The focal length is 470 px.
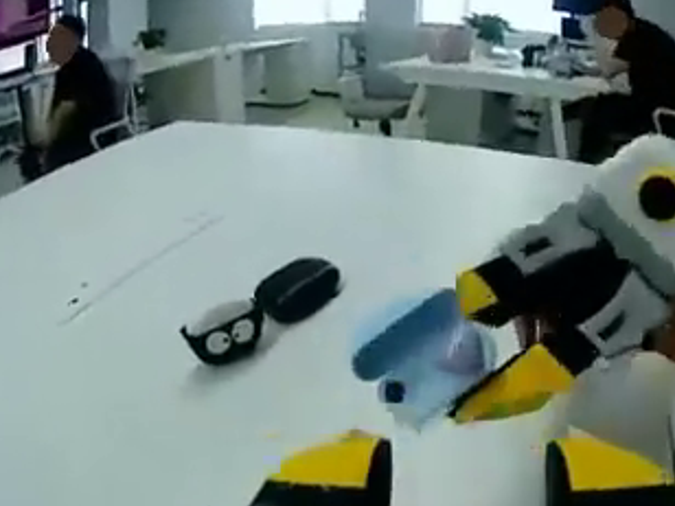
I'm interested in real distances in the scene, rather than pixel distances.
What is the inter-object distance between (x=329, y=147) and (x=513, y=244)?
0.752 metres

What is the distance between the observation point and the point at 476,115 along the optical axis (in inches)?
110.78

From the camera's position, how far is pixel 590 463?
3.35 inches

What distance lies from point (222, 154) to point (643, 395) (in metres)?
0.857

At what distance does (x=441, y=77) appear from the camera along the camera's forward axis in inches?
84.72

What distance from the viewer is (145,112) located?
4335mm

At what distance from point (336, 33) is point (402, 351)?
5.238 m

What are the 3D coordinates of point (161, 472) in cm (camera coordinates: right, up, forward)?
(-13.6, -15.4, 29.0)

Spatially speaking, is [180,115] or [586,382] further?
[180,115]

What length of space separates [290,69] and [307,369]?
495.7 cm

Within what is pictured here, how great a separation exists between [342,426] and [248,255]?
0.282 metres

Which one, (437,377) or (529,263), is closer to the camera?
(437,377)

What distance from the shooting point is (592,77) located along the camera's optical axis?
189.7 centimetres

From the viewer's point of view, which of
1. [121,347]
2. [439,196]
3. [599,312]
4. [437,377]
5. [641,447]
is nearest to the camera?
[437,377]

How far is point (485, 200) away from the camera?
2.119 feet

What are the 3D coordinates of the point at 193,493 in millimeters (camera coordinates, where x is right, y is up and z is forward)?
(-107, -160, 275)

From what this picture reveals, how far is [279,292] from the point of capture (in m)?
0.432

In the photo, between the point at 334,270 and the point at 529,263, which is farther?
the point at 334,270

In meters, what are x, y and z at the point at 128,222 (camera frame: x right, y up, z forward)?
(-0.328, 0.040, 0.662)

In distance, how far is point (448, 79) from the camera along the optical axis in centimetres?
213.9

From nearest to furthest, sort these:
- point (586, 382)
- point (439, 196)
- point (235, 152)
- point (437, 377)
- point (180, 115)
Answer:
1. point (437, 377)
2. point (586, 382)
3. point (439, 196)
4. point (235, 152)
5. point (180, 115)

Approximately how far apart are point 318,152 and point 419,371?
2.531 ft

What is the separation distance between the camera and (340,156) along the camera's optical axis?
2.847ft
